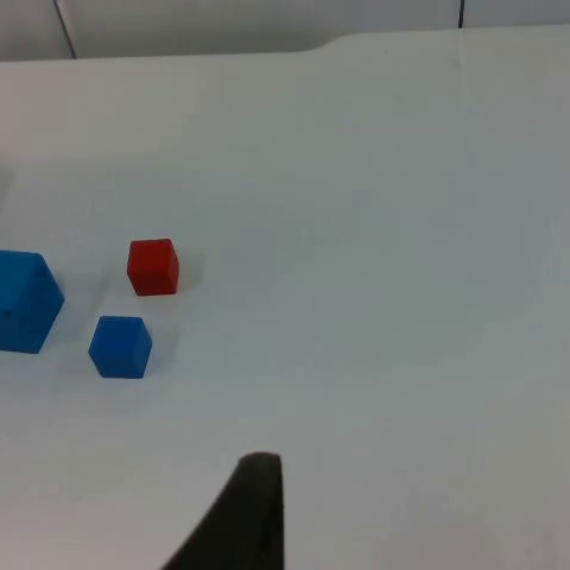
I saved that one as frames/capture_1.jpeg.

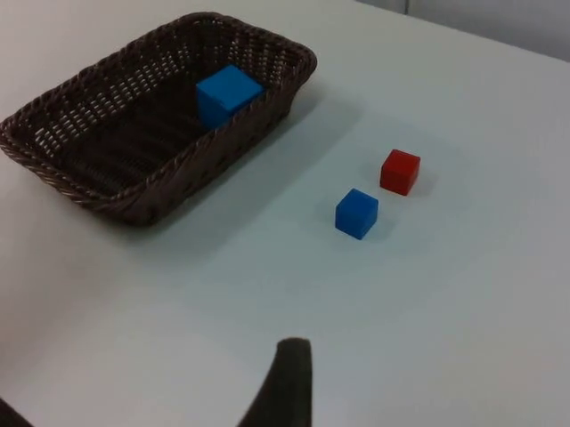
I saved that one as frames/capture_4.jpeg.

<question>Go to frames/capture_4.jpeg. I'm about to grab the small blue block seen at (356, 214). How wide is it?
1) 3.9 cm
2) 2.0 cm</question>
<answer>1) 3.9 cm</answer>
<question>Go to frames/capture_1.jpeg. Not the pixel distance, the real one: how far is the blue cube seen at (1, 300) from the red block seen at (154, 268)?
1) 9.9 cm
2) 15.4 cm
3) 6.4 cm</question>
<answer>1) 9.9 cm</answer>
